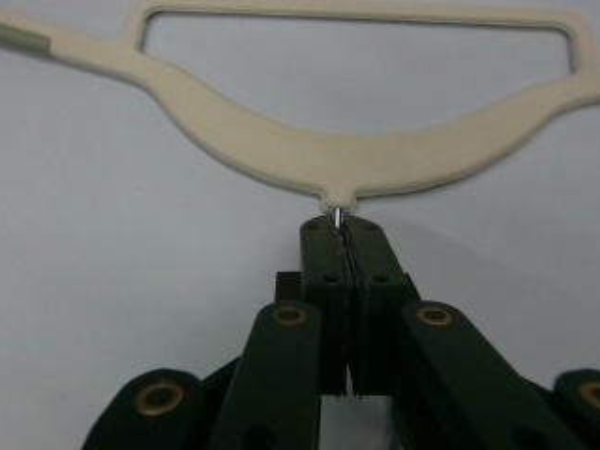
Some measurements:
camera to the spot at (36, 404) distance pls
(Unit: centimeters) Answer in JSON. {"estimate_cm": 10.5}
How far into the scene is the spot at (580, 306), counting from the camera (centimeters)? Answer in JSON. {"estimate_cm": 10.4}
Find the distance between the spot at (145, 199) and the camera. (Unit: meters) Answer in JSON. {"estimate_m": 0.122}
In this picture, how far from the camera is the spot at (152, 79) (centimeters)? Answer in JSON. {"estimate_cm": 13.2}
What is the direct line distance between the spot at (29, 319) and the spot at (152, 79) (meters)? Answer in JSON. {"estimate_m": 0.080}
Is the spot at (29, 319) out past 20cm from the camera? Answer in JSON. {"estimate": false}
